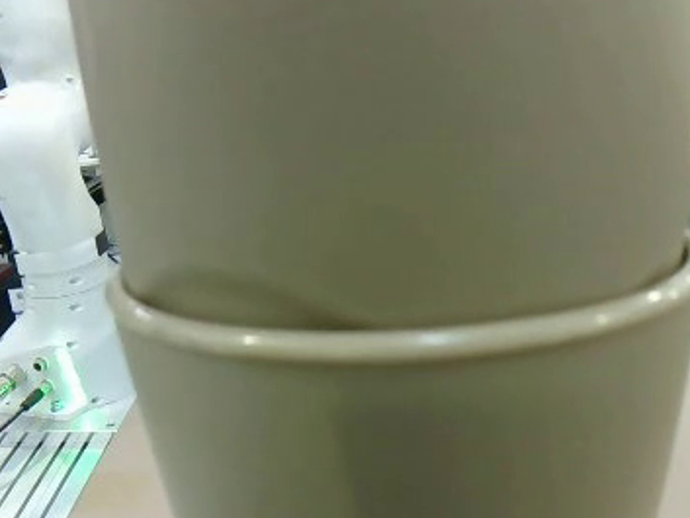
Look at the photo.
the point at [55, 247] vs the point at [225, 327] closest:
The point at [225, 327].
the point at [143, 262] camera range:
6.7 cm.
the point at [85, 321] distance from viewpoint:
80.1 cm.
